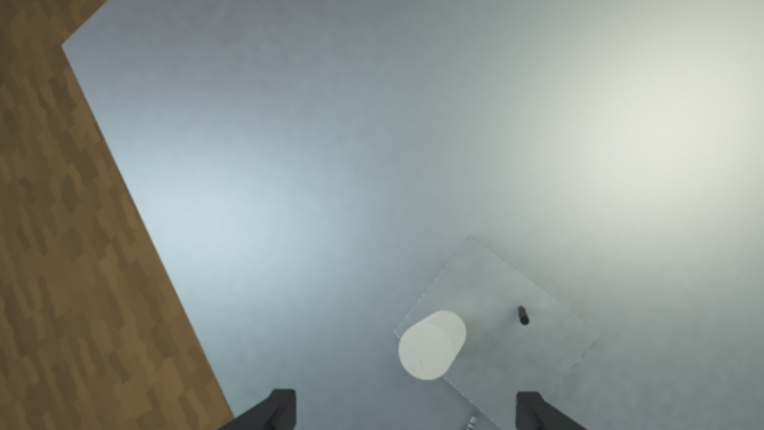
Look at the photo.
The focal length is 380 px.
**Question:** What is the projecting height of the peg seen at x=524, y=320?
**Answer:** 2 inches

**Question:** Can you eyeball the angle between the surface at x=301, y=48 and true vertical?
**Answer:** 90 deg

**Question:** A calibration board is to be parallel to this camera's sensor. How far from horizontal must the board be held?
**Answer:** 21 deg

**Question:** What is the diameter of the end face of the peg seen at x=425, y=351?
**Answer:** 1 inch

